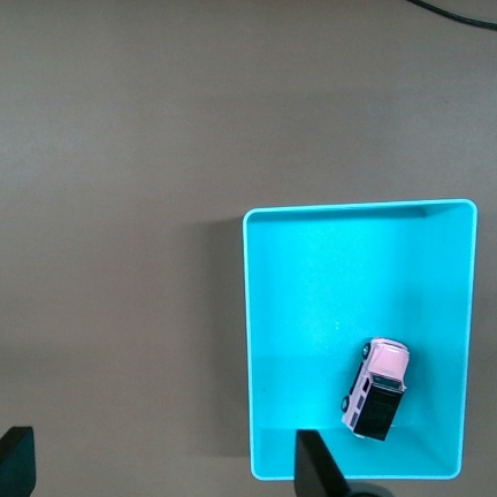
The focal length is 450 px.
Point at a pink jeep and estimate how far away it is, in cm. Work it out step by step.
Pixel: (371, 405)
Opposite edges: (358, 435), (395, 341)
Span in the image = sqrt((395 - 358)^2 + (435 - 341)^2) = 101 px
True span ≈ 12.7 cm
Depth = focal length * true span / span in the image = 450 * 12.7 / 101 = 56.6 cm
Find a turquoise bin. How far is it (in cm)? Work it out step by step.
Pixel: (339, 276)
Opposite edges: (248, 345), (469, 338)
Span in the image = sqrt((469 - 248)^2 + (345 - 338)^2) = 221 px
True span ≈ 25.6 cm
Depth = focal length * true span / span in the image = 450 * 25.6 / 221 = 52.1 cm
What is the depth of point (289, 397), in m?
0.606
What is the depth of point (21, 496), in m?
0.140
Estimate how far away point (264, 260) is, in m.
0.573
